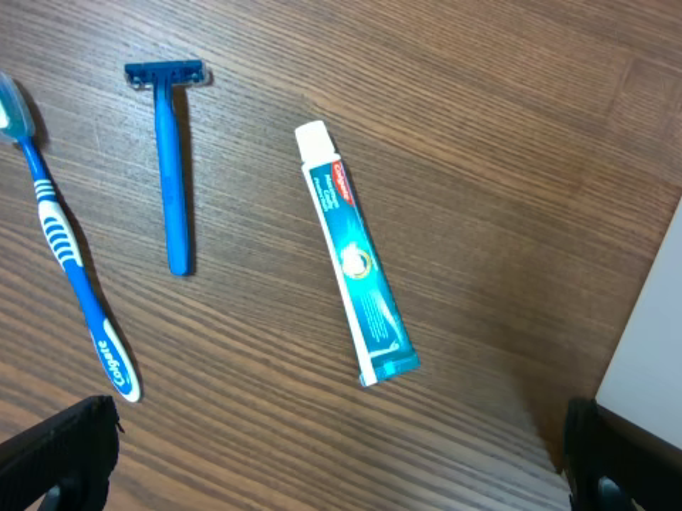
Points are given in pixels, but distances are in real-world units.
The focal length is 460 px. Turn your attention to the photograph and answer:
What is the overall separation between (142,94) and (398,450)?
0.24 meters

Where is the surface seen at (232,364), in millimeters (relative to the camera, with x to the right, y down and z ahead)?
(-61, 61, 258)

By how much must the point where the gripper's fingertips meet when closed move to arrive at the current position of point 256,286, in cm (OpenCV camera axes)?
(-4.6, -1.7, 16.1)

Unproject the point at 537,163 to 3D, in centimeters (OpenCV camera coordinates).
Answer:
(11.0, -5.1, 25.8)

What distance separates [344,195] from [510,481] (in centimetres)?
19.3

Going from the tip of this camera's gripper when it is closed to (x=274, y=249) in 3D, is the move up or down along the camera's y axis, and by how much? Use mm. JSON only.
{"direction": "up", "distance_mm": 38}

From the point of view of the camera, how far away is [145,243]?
253 millimetres

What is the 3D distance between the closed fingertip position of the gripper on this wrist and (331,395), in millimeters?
172

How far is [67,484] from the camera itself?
0.267 feet

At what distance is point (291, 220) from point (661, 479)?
0.21 metres

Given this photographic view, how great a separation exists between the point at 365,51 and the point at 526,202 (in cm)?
12.2

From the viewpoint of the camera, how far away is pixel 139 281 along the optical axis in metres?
0.25

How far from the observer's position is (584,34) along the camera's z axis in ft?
0.84

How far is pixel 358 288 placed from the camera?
243 mm

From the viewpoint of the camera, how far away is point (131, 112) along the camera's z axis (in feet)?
0.81

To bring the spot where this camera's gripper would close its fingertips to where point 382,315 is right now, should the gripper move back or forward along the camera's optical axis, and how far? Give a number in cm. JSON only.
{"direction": "forward", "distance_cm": 15.3}

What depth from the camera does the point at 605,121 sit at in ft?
0.85

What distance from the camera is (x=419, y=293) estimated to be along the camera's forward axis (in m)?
0.26

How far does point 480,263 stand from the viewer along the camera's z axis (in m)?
0.26

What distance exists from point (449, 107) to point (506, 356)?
145 mm

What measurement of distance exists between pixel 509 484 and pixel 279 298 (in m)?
0.17

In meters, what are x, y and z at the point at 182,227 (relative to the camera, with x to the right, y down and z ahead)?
(-0.083, -0.015, 0.243)
